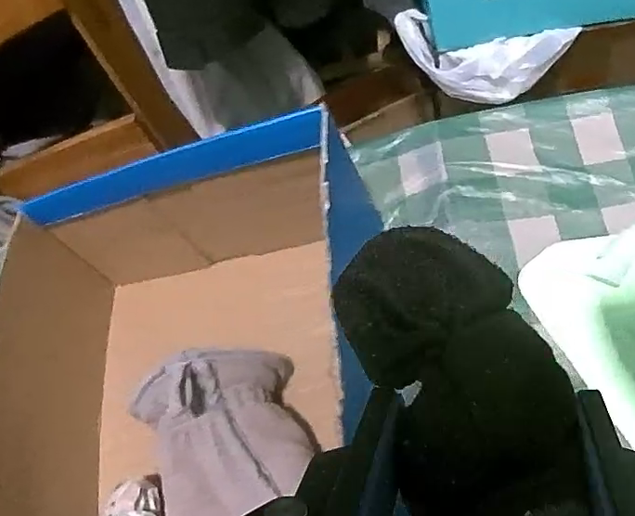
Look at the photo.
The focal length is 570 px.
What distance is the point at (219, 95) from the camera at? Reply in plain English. I'd estimate 752 mm.
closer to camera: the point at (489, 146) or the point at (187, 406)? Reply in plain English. That's the point at (187, 406).
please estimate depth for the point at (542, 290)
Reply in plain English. I'd estimate 296 mm.
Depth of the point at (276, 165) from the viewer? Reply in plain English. Roughly 307 mm from the viewpoint.
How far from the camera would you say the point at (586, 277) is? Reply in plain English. Roughly 292 mm.
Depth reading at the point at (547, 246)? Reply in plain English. It's roughly 312 mm from the lens.
